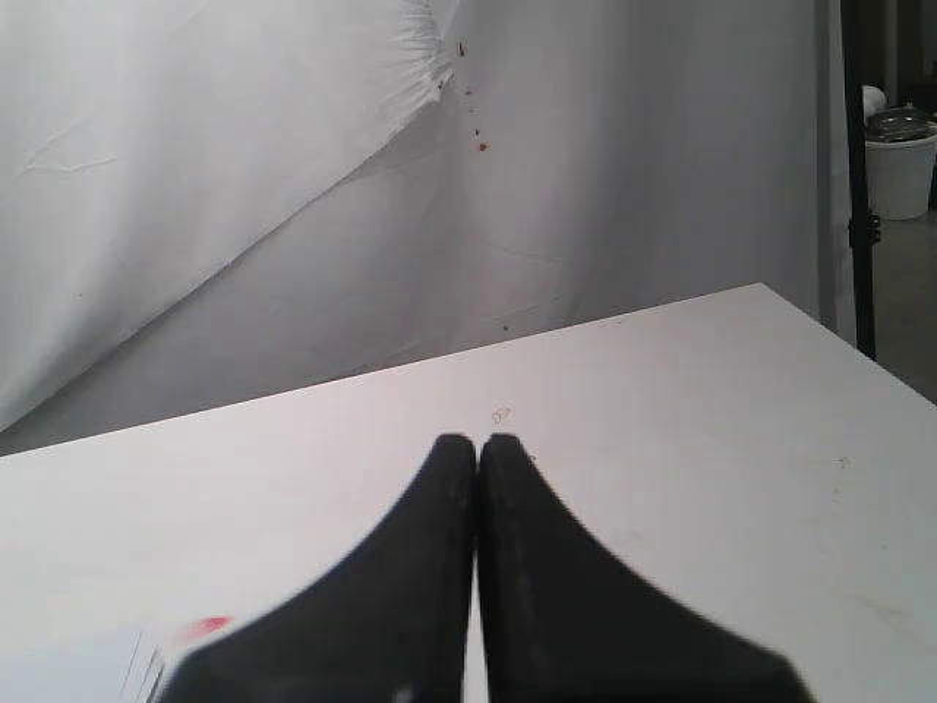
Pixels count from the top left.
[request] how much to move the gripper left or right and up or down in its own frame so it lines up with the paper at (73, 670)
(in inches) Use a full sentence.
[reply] The sideways and vertical offset from the gripper's axis to the paper at (73, 670) is 8.6 inches left and 9.8 inches down.
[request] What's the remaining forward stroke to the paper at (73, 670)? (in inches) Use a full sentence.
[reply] Ignoring sideways offset, the paper at (73, 670) is ahead of the fingertips along the approach axis by 8.4 inches.
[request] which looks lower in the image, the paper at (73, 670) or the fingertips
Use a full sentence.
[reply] In the image, the paper at (73, 670) appears lower than the fingertips.
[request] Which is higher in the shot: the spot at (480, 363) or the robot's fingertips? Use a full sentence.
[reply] The spot at (480, 363) is higher in the shot.
